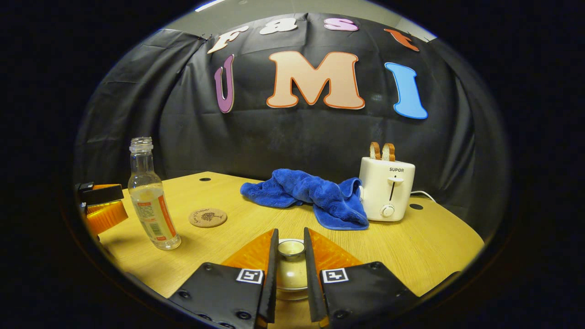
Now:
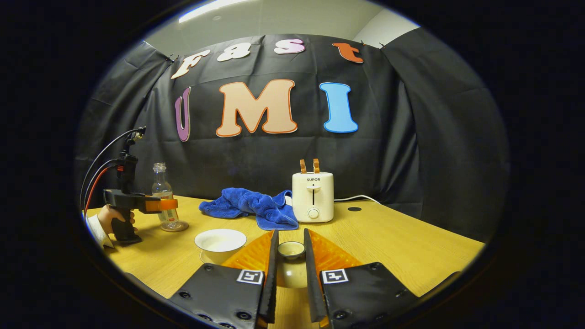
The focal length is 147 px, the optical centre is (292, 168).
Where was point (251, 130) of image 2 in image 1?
[310, 101]
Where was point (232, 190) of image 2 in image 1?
[288, 173]
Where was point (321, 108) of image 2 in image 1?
[390, 88]
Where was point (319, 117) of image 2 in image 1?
[388, 97]
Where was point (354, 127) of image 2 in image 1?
[424, 114]
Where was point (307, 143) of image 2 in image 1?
[375, 124]
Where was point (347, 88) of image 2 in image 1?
[413, 73]
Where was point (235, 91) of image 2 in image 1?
[288, 59]
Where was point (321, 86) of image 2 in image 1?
[387, 65]
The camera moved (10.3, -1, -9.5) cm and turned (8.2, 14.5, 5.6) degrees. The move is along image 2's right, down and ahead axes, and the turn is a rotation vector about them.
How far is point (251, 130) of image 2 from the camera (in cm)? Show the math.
Match in image 1: (310, 101)
Lens distortion: too large to triangulate
Depth by eye ≈ 66.2 cm
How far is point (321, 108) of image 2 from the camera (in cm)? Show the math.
Match in image 1: (390, 88)
Lens distortion: too large to triangulate
Depth by eye ≈ 66.2 cm
